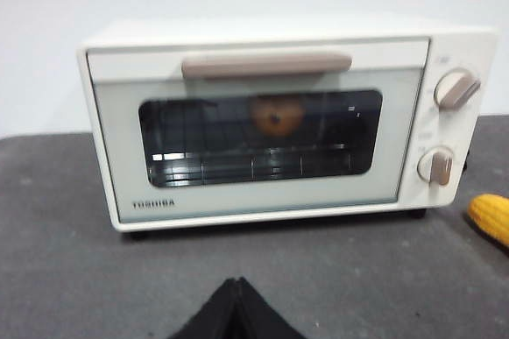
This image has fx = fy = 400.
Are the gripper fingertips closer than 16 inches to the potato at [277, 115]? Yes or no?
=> yes
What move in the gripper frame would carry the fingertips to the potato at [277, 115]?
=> 1.5 inches right; 1.0 inches up; 10.4 inches forward
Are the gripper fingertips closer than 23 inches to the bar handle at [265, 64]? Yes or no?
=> yes
